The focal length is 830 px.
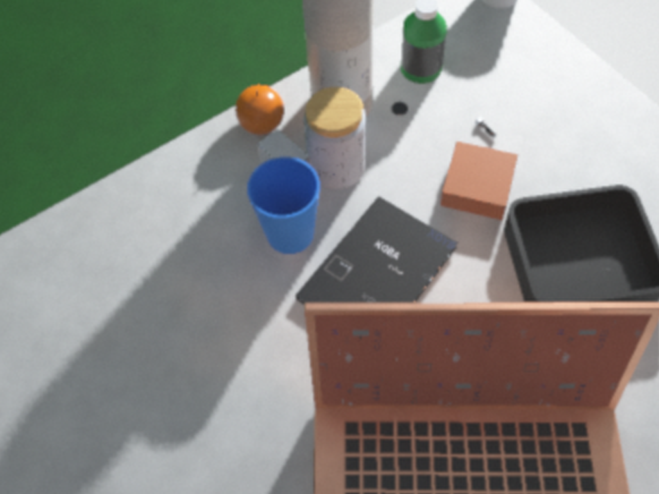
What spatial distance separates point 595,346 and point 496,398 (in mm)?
138

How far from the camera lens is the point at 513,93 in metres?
1.174

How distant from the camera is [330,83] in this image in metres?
1.079

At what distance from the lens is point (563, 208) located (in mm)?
1063

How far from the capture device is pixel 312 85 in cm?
111.3

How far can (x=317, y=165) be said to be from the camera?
1.066 meters

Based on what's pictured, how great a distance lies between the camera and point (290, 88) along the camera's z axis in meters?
1.194

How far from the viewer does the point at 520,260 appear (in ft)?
3.303

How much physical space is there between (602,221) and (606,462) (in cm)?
30.8

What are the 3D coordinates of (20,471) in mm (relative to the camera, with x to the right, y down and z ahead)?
(-345, 250, 940)

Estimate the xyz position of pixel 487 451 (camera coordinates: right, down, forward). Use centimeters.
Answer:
(17.1, 22.0, 92.1)

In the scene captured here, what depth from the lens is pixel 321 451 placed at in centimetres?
92.8

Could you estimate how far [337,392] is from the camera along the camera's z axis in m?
0.921

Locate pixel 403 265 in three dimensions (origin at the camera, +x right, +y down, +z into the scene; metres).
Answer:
(0.091, 0.022, 1.034)
